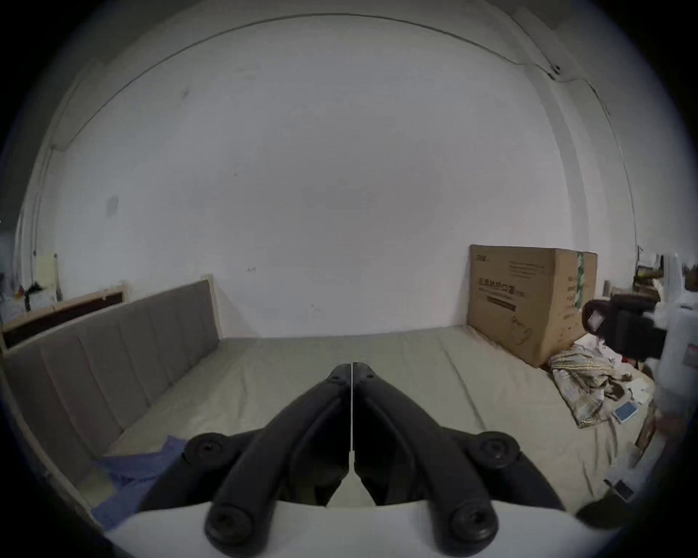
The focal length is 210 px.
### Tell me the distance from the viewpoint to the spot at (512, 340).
about 0.748 metres

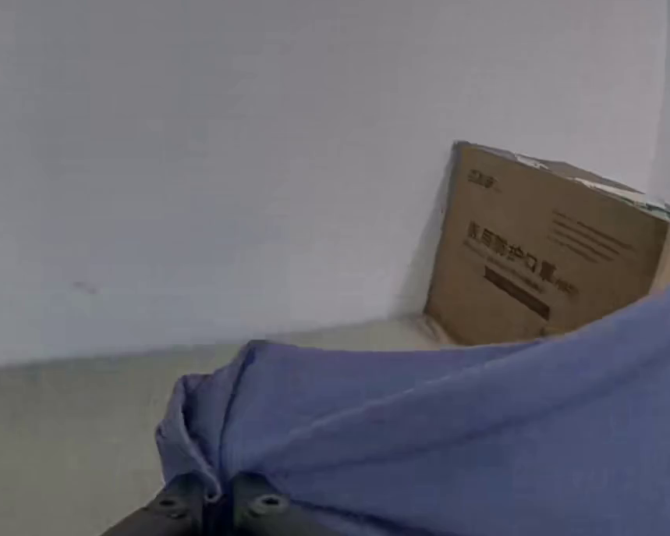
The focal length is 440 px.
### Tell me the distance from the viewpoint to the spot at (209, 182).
about 0.872 metres

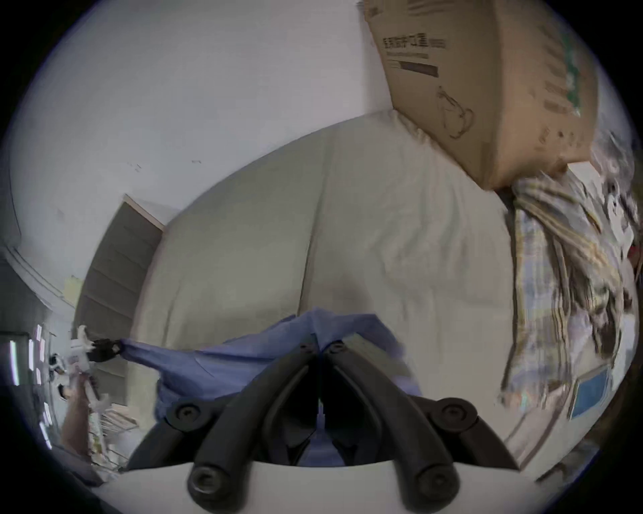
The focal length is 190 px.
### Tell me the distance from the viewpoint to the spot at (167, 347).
about 0.413 metres

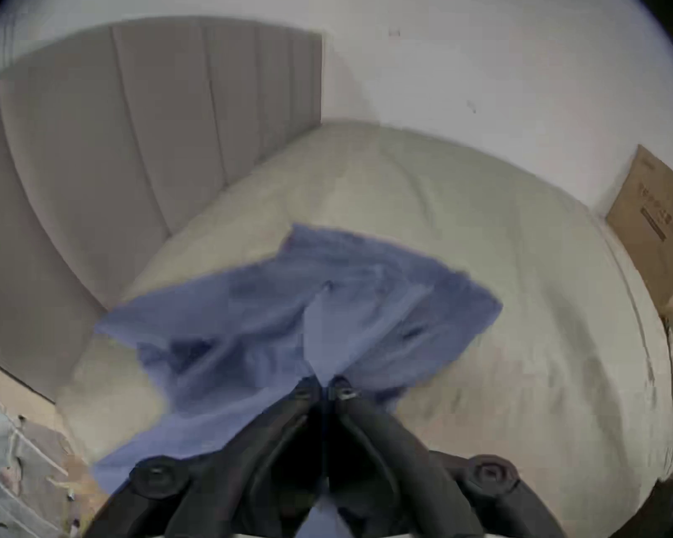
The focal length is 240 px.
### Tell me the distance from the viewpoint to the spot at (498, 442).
about 0.150 metres

